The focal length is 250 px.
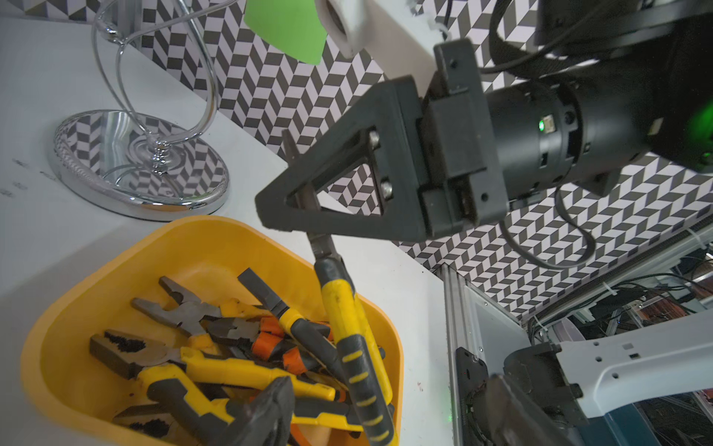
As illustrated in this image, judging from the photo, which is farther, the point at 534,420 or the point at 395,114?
the point at 395,114

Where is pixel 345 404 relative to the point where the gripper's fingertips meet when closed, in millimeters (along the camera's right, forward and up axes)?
(-26, 97, -68)

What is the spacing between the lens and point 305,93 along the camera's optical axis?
44.1cm

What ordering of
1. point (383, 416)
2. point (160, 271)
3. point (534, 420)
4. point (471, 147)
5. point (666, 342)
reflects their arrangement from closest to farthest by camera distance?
point (534, 420) < point (471, 147) < point (383, 416) < point (160, 271) < point (666, 342)

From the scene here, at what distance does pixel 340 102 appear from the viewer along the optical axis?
17.41 inches

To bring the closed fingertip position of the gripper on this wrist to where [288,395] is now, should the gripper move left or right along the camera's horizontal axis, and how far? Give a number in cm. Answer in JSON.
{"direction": "left", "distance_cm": 3.4}

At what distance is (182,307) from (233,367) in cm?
7.5

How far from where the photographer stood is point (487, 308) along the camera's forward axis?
1.958 feet

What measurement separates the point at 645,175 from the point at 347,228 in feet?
1.924

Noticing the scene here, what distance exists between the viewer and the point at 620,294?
21.98 inches

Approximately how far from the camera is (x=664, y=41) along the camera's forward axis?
0.112 m

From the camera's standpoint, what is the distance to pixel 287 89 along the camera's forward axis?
0.440 m

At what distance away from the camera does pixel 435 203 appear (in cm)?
10.2

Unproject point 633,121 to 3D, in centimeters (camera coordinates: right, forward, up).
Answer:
(11.8, 11.6, 5.2)

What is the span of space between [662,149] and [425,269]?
1.454ft

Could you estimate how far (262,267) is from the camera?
282 mm

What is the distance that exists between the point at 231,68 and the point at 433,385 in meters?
0.585

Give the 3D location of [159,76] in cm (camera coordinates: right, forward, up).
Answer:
(-35.0, 39.8, 24.3)

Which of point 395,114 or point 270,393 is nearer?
point 270,393

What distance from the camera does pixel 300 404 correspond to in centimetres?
17.5

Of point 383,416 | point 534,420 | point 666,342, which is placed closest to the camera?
point 534,420

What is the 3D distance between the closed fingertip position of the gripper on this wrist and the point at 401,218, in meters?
0.062

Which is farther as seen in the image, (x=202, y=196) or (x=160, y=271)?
(x=202, y=196)

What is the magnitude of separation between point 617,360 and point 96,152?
55.4cm

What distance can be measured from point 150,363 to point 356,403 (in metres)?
0.157

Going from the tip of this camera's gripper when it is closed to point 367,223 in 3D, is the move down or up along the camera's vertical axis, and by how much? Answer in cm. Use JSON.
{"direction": "up", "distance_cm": 5.7}

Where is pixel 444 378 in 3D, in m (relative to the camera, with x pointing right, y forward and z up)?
(0.100, 0.386, -0.200)
